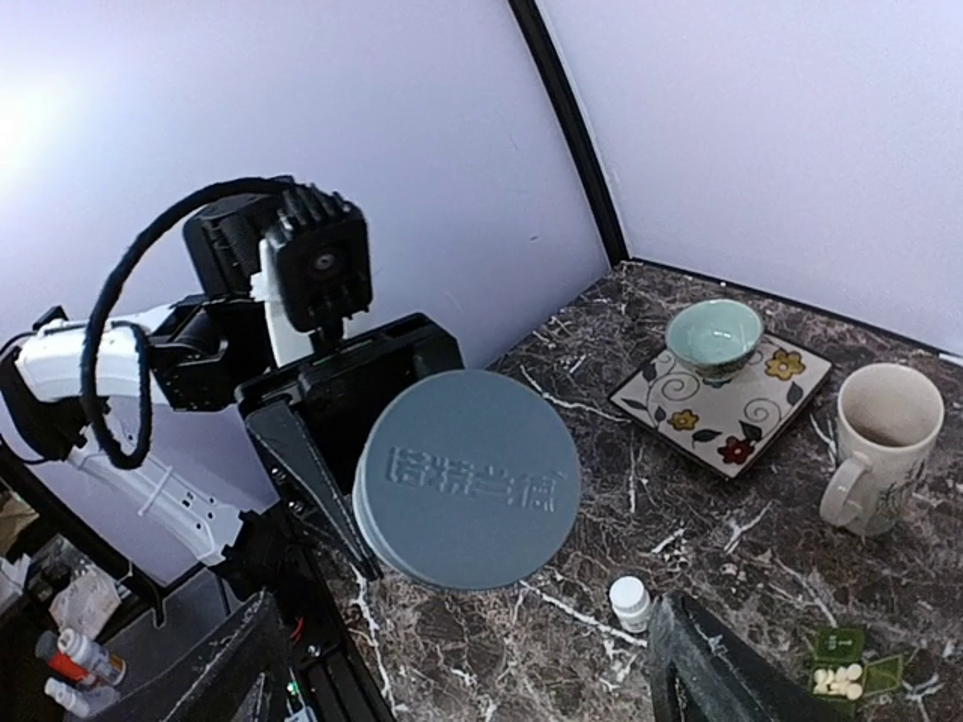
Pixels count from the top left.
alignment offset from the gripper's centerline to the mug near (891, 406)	358 mm to the right and 91 mm down
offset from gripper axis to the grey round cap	1 mm to the left and 16 mm up
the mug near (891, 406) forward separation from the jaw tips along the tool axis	225 mm
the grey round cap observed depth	110 mm
